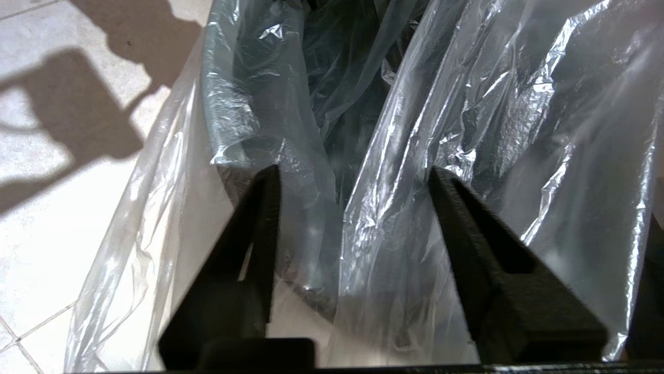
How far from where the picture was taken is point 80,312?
343 millimetres

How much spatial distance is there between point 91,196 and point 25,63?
166mm

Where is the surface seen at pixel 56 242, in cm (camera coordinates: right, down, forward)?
(-29.1, 5.7, 35.0)

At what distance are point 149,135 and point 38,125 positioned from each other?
0.364 feet

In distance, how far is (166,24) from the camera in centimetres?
42.7

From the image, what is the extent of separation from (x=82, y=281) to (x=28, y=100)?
0.680 ft

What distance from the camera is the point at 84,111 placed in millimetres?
380

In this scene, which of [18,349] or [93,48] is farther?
[93,48]

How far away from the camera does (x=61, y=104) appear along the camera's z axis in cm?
37.4

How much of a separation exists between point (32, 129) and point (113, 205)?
0.385ft

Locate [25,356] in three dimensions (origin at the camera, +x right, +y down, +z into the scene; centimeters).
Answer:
(-30.1, 16.5, 32.6)

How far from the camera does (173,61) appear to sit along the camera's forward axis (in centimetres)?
42.1

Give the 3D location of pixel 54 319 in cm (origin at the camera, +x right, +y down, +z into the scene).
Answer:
(-28.4, 13.3, 33.8)

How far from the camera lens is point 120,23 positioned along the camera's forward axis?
409mm

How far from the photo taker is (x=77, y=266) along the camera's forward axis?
1.154ft

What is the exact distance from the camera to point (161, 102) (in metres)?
0.41

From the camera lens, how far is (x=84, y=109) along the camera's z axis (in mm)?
380

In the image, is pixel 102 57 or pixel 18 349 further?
pixel 102 57

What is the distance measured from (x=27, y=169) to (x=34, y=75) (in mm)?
108

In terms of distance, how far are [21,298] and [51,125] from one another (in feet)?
0.60
